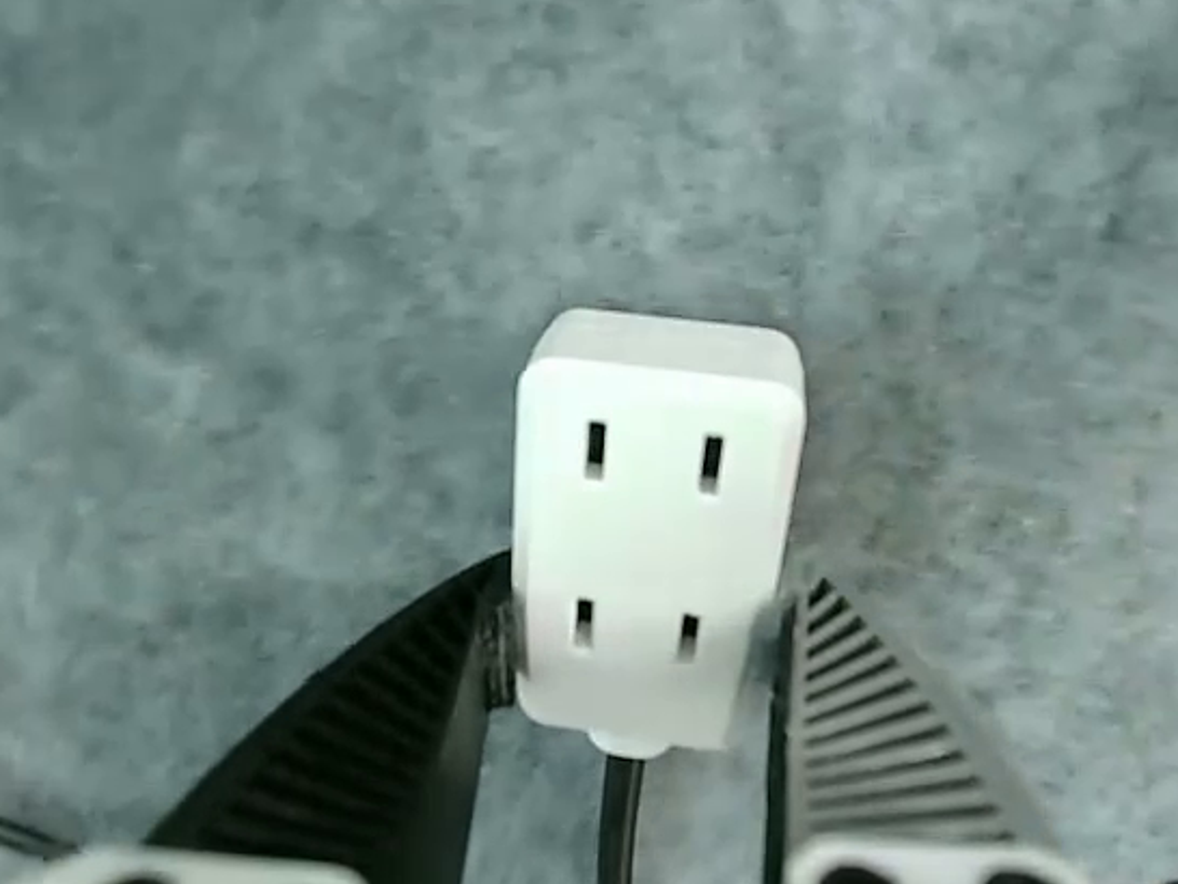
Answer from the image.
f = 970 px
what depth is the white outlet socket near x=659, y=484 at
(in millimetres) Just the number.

105

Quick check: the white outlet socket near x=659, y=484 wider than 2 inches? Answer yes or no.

no

